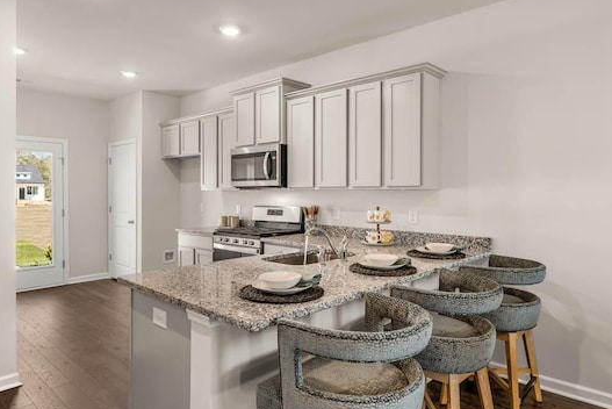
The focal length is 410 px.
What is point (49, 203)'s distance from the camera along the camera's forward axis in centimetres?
588

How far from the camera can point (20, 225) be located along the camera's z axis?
566 centimetres

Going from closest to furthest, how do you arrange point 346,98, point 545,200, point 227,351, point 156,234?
point 227,351, point 545,200, point 346,98, point 156,234

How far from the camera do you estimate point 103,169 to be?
6.43 meters

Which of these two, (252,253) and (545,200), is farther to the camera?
(252,253)

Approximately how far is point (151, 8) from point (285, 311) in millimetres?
2749

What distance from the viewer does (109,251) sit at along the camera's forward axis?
6463 mm

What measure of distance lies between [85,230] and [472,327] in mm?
5942

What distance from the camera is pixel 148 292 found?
6.04 ft

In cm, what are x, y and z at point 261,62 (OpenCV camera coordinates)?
(-49, -157, 449)

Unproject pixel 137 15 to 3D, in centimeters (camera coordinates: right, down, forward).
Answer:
(-137, -153, 327)

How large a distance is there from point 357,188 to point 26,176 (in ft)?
16.0

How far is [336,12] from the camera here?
10.6ft

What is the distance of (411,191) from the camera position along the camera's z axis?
3.60m

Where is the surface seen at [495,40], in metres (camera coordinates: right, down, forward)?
(1.43, -1.25, 3.14)

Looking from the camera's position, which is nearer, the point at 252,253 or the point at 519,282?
the point at 519,282

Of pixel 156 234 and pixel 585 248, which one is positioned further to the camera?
pixel 156 234

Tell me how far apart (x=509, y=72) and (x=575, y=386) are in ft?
7.32

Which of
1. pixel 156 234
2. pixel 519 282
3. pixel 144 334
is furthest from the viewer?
pixel 156 234

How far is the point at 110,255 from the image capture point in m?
6.45

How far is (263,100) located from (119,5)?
1.59 meters

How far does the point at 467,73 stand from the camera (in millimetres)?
3284

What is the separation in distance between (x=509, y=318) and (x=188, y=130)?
14.5ft
